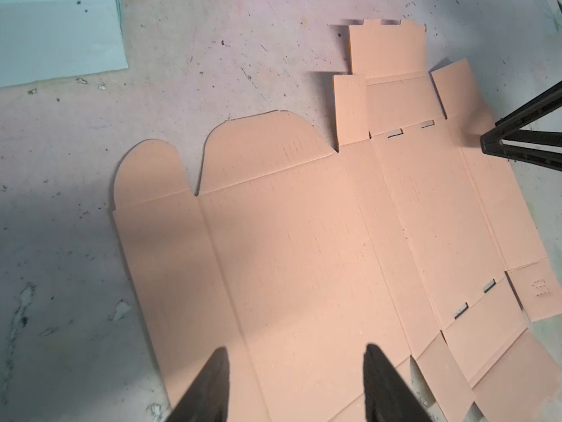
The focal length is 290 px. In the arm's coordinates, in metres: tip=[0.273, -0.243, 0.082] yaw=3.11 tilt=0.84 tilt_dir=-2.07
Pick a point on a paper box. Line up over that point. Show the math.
Paper box: at (324, 251)
Spot straight below the gripper: (229, 327)
Error right in the image ≈ 0.061 m
Error up in the image ≈ 0.038 m
Image right, in the arm's axes = (cos(yaw), sin(yaw)) = (cos(3.11), sin(3.11)) = (-1.000, 0.032)
Image up, in the arm's axes = (-sin(yaw), cos(yaw)) = (-0.032, -1.000)
Move = error right · image right + error up · image up = 0.061 · (-1.000, 0.032) + 0.038 · (-0.032, -1.000) = (-0.062, -0.036) m
Target = tip + move = (0.273, -0.243) + (-0.062, -0.036) = (0.211, -0.279) m
Length of the move = √((-0.062)² + (-0.036)²) = 0.072 m
Already lined up (within 0.02 m)? 0.072 ≥ 0.02, so no
